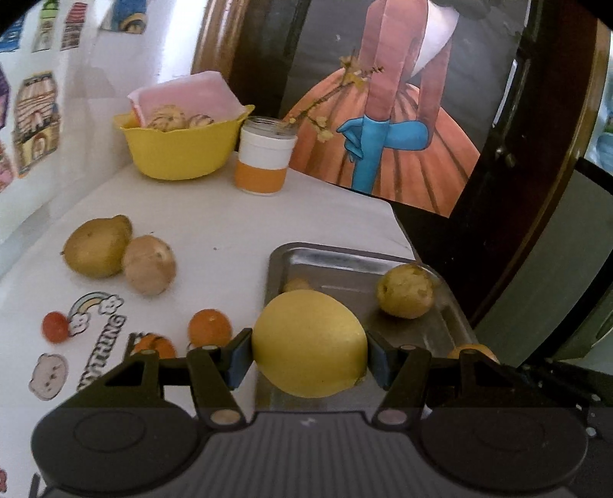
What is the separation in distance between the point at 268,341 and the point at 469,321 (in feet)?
3.017

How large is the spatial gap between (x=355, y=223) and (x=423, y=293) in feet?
0.682

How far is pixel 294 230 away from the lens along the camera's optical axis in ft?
1.190

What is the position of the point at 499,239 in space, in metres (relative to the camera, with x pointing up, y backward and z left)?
(0.085, -0.750, -0.605)

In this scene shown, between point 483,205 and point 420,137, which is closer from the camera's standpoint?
point 420,137

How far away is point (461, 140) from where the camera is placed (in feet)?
2.269

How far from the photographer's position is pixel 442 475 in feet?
0.127

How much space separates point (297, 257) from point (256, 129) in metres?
0.202

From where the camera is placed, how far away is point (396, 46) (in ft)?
1.766

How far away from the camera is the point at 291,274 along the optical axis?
11.37 inches

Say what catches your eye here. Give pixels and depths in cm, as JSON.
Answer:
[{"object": "big yellow lemon", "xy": [308, 343], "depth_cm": 12.2}, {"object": "metal tray", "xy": [456, 325], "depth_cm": 26.5}]

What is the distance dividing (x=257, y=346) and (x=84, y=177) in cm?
36.8

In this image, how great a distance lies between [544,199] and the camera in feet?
1.869

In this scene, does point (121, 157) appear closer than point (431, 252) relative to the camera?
Yes

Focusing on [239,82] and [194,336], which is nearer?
[194,336]

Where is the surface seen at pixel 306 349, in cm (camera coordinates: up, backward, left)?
(-3.7, -12.2, 0.1)

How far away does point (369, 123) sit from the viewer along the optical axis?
2.221ft

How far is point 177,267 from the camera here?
0.838 feet
